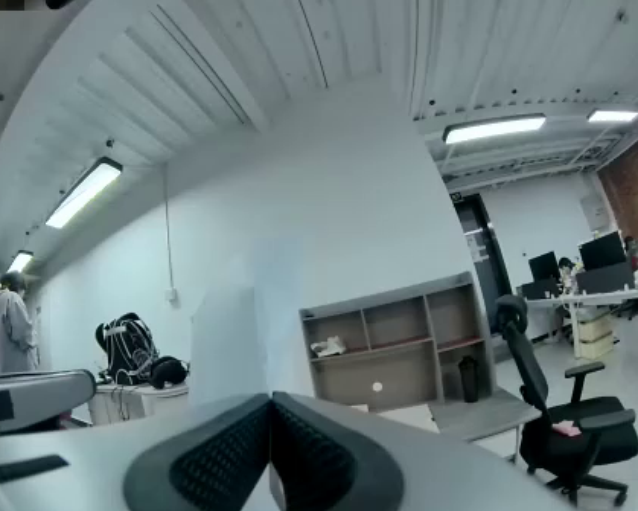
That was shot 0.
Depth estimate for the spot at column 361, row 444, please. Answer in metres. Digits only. 0.06
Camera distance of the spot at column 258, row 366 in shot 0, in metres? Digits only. 0.11
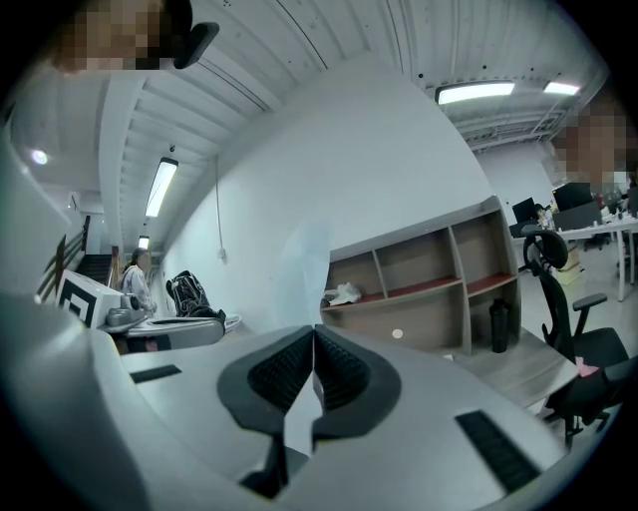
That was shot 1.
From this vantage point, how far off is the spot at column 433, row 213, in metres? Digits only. 0.58
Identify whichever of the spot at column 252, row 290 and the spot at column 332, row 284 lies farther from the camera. spot at column 252, row 290
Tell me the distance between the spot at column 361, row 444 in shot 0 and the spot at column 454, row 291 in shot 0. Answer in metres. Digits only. 1.30
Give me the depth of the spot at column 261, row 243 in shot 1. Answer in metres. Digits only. 1.08
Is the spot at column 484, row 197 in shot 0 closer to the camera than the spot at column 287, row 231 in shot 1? no
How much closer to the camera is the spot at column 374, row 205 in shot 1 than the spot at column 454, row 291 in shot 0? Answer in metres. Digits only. 0.44
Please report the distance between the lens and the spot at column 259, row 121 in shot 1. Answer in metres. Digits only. 1.16
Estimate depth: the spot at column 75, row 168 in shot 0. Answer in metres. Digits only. 1.38
